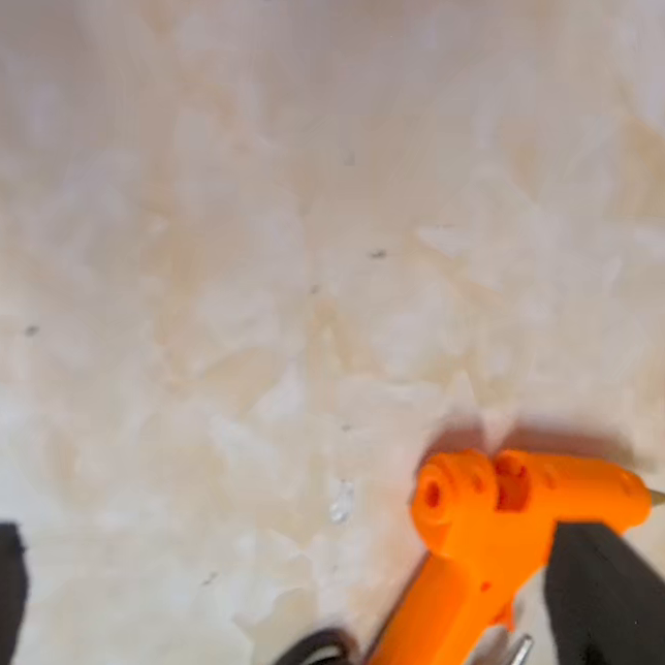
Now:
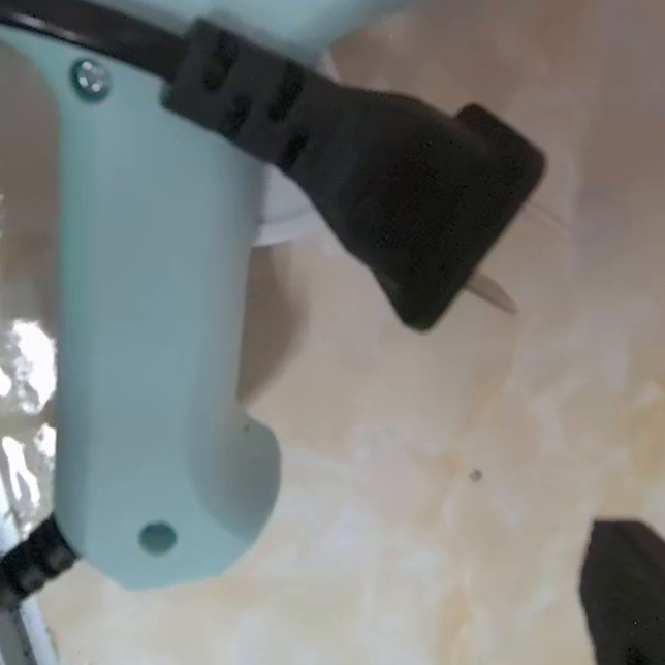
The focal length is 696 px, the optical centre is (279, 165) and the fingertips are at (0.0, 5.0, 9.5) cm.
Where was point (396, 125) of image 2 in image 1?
out of view
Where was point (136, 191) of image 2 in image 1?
out of view
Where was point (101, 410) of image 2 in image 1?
out of view
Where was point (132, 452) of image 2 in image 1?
out of view
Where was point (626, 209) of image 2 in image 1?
[72, 82]
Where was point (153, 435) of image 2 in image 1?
out of view
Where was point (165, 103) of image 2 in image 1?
out of view
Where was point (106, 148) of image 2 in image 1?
out of view
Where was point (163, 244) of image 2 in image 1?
out of view
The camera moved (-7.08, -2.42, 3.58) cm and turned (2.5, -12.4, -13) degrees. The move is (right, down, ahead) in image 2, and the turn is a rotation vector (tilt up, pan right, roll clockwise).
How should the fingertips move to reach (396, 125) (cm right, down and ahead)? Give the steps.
In image 1: out of view, so can't triangulate
Depth by eye ≈ 8.0 cm
Right of the camera = (x − centre x) × depth / focal length = (396 − 279) × 8.0 / 696 = 1.3 cm
Down from the camera = (y − centre y) × depth / focal length = (125 − 165) × 8.0 / 696 = -0.5 cm
From the fingertips = (right, down, depth) − fingertips = (1.3, -0.5, 8.0) − (0.0, 5.0, 9.5) = (1.3, -5.5, -1.5) cm
Between the fingers? no
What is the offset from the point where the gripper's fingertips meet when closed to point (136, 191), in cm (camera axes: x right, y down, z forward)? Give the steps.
In image 1: out of view, so can't triangulate
Depth by eye ≈ 8.6 cm
Right of the camera = (x − centre x) × depth / focal length = (136 − 279) × 8.6 / 696 = -1.8 cm
Down from the camera = (y − centre y) × depth / focal length = (191 − 165) × 8.6 / 696 = 0.3 cm
From the fingertips = (right, down, depth) − fingertips = (-1.8, 0.3, 8.6) − (0.0, 5.0, 9.5) = (-1.8, -4.7, -0.9) cm
Between the fingers? no
